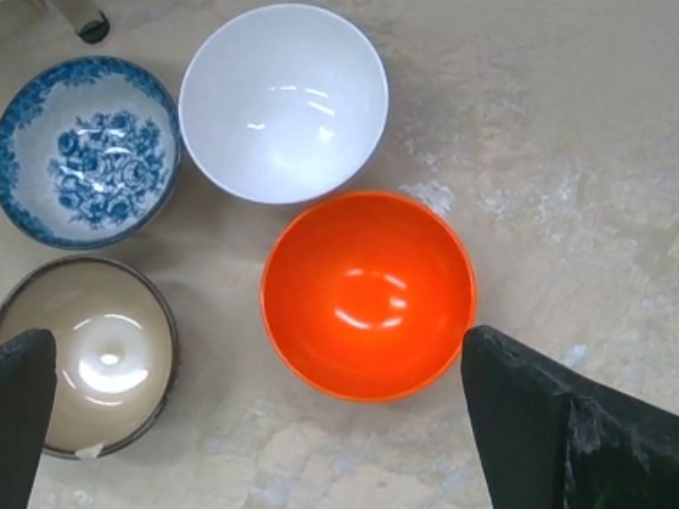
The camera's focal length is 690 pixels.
If the beige bowl @ (x=107, y=319) were slid straight up to the top edge of the photo, would it still be in the right half? Return JSON.
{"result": "no"}
If the photo were mistakenly rotated 180 degrees and then flipped left-to-right, which side of centre would the beige bowl @ (x=107, y=319) be on, right or left? Return JSON.
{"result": "left"}
Does the blue-and-white bowl @ (x=84, y=153) appear somewhere other than left of the photo's centre? Return JSON.
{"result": "no"}
